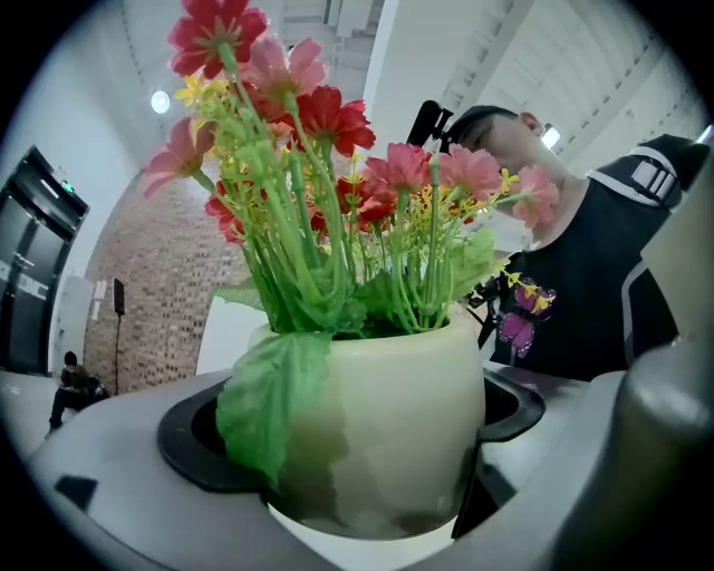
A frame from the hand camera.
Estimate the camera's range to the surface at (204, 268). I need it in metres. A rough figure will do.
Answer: 1.5 m
